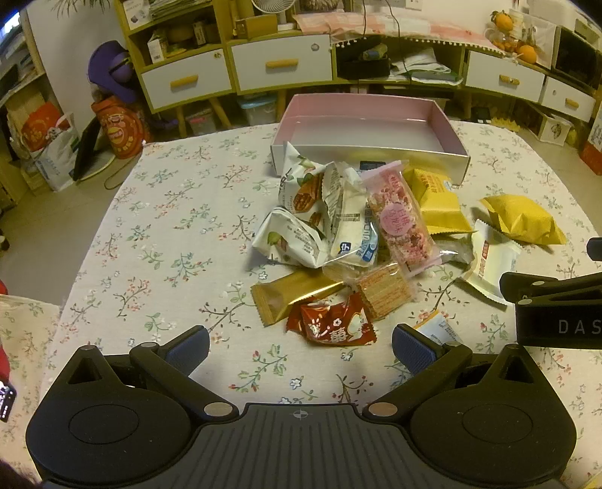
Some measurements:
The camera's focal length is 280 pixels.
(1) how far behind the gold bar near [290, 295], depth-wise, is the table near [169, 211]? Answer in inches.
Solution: 4.2
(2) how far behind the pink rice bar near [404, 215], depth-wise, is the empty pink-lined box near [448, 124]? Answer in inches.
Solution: 5.0
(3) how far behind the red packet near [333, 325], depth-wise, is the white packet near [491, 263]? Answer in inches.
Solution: 1.3
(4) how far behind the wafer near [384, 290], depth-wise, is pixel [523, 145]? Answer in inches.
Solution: 7.0
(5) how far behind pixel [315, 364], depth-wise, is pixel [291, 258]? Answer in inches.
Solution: 2.0
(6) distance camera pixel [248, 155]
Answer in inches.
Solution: 16.1
